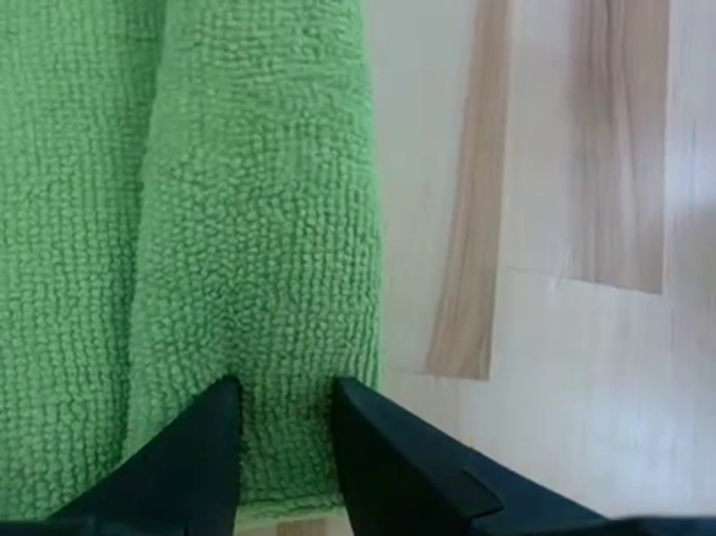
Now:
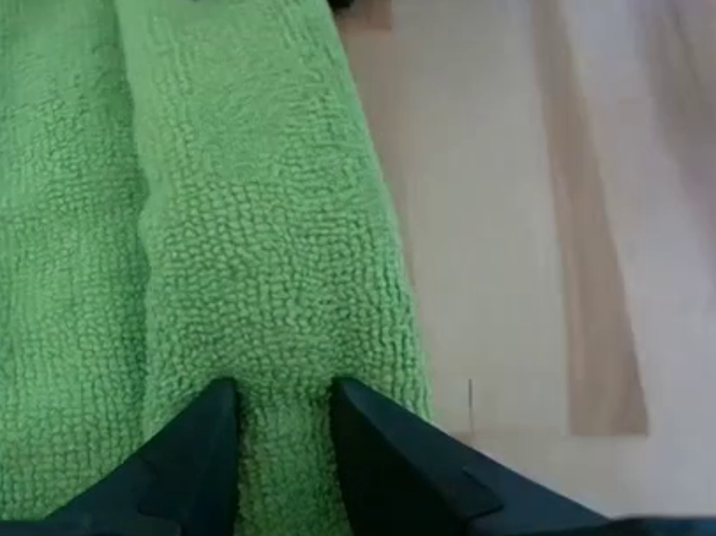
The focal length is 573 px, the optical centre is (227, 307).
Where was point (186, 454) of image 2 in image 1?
on the gripper
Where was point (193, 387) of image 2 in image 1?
moved
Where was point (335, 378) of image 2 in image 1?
on the gripper
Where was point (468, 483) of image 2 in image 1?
on the gripper
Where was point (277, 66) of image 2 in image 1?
out of view
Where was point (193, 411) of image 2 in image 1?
on the gripper
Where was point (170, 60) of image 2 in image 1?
out of view
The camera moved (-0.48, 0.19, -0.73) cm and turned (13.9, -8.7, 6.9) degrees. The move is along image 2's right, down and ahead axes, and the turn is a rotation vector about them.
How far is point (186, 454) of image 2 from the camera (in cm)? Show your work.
Same point in image 1: it moves with the camera, so can't triangulate
Depth by eye ~ 7.4 cm
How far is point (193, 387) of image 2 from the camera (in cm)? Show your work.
Same point in image 1: it moved, so can't triangulate
Depth by eye ~ 10.6 cm
